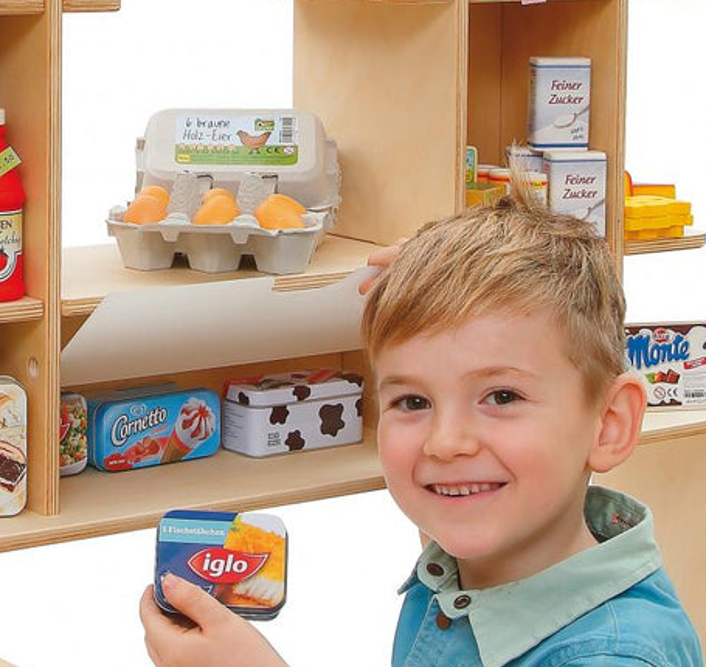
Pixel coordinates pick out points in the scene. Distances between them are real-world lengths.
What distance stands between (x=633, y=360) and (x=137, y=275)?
3.44 feet

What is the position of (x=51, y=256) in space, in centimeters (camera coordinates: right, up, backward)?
(-46, 12, -555)

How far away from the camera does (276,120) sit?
6.30 metres

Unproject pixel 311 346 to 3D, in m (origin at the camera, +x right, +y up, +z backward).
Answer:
(-0.07, -0.02, -6.36)

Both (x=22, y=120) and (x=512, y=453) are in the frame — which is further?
(x=22, y=120)

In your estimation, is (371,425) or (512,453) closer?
(512,453)

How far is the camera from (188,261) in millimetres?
6196

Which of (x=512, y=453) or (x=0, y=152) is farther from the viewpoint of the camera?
(x=0, y=152)

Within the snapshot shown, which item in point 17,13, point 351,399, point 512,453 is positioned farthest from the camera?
point 351,399

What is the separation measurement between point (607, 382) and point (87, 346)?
2151mm

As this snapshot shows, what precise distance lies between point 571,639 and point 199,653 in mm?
428

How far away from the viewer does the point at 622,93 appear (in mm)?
6530

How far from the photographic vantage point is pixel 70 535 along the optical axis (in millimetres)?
5619

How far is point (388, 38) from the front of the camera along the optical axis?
642 cm

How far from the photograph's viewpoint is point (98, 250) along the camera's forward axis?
6.43 m

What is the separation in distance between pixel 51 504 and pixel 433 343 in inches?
83.1

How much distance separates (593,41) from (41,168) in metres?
1.41

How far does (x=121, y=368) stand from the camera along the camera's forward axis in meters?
6.00

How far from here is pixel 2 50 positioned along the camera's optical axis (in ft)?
18.5

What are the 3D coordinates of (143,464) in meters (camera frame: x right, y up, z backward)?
(-0.36, -0.23, -6.22)

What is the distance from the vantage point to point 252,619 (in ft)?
14.0

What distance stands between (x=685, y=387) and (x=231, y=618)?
2.97 metres

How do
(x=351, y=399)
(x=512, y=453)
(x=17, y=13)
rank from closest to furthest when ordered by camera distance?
(x=512, y=453)
(x=17, y=13)
(x=351, y=399)
